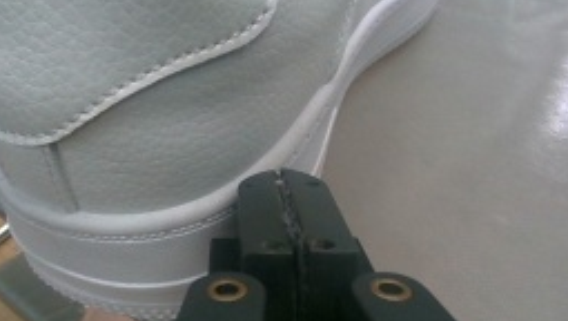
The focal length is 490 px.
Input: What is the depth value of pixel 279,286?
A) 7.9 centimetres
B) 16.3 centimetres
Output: A) 7.9 centimetres
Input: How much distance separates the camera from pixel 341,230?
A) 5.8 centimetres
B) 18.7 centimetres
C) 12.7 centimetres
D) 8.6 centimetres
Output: D) 8.6 centimetres
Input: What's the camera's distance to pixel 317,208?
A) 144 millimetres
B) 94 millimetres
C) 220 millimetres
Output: B) 94 millimetres
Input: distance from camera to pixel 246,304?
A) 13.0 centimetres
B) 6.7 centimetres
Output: B) 6.7 centimetres
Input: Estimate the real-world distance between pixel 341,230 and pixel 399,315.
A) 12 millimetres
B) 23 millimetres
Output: B) 23 millimetres
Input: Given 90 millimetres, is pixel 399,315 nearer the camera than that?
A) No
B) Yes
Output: B) Yes
